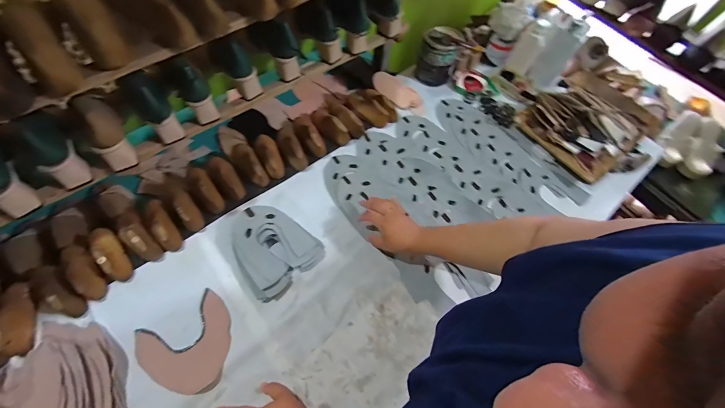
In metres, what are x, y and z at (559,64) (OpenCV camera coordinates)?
(0.574, -0.406, 0.910)

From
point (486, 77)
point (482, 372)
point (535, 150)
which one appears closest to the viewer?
point (482, 372)

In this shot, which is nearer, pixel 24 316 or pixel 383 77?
pixel 24 316

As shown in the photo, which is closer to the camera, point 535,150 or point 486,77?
point 535,150

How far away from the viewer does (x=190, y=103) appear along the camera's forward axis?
0.659 metres

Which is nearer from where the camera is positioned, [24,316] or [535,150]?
[24,316]

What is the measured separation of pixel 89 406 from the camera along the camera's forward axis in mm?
521

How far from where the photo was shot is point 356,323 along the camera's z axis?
0.641 m

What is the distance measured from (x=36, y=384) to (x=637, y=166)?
138.7 cm

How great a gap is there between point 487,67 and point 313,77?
59.1 centimetres

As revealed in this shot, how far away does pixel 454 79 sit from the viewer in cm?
96.1

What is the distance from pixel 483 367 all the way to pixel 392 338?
1.263ft

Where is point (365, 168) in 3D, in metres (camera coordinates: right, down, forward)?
(0.008, -0.093, 0.811)

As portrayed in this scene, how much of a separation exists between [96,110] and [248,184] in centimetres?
31.2

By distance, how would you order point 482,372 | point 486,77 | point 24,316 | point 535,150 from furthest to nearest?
1. point 486,77
2. point 535,150
3. point 24,316
4. point 482,372

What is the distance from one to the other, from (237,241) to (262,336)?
7.80 inches

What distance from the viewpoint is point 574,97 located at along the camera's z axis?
0.863 metres

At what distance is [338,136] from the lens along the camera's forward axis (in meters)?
0.818

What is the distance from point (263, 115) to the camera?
3.360ft

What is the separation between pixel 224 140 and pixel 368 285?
65.7 cm

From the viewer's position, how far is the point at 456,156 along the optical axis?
0.838 m

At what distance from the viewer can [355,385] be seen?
1.940 feet

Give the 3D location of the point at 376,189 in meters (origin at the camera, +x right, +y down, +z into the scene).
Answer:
(0.035, -0.035, 0.773)
